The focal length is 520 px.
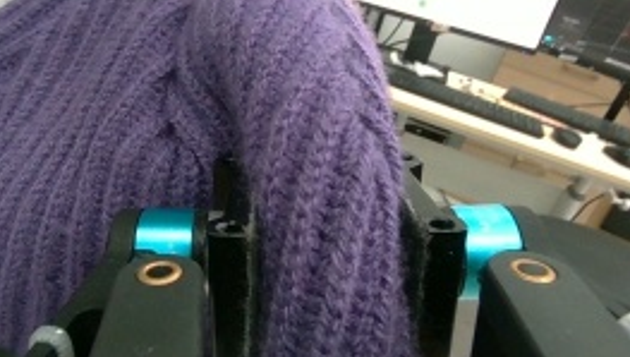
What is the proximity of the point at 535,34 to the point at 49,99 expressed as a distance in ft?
5.253

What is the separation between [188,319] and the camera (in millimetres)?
61

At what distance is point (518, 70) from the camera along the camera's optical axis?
7.509ft

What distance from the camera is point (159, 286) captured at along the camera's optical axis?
0.220 ft

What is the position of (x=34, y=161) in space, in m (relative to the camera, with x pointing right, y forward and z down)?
(-0.061, 0.107, -0.004)

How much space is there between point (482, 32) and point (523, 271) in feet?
5.231

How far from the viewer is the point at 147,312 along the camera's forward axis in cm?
6.2

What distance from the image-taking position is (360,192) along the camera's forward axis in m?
0.082

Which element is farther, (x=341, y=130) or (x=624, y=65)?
(x=624, y=65)

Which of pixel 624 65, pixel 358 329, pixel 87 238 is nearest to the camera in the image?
pixel 358 329

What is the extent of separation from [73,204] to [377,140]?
6.1 centimetres

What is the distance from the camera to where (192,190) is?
0.104 meters

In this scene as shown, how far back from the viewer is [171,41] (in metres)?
0.114

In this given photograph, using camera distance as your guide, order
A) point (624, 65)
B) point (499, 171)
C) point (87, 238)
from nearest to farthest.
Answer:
point (87, 238), point (624, 65), point (499, 171)

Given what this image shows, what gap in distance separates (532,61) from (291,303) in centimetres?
241.8

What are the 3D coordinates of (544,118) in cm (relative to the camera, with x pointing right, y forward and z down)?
(65.0, 155.9, -17.2)

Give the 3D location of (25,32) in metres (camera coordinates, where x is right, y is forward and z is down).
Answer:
(-0.074, 0.125, -0.037)

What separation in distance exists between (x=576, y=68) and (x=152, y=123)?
2.405m

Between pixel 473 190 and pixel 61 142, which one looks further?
pixel 473 190

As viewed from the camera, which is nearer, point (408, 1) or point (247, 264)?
point (247, 264)

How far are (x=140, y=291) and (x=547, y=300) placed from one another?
5.1cm

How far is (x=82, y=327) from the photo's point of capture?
0.067 meters

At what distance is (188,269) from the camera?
0.232ft
